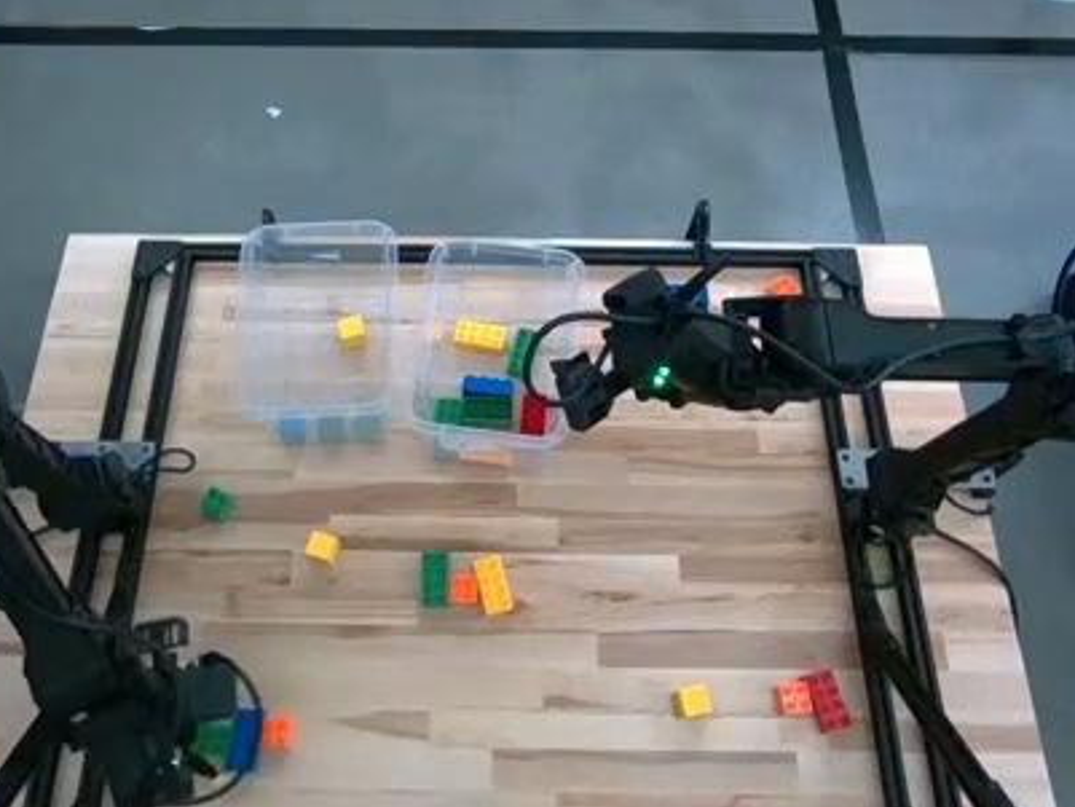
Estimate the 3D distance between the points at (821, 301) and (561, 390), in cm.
21.8
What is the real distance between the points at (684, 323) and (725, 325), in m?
0.06
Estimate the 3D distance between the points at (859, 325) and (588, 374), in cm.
21.5
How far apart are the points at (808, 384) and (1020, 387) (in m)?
0.25
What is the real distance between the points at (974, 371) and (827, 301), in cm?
12.1
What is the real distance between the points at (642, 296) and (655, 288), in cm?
1.7
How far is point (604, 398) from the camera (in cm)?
74.4
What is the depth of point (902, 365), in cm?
63.2
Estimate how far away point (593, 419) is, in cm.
74.1
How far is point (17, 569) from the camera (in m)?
0.66
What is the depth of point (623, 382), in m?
0.77
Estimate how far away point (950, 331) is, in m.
0.64
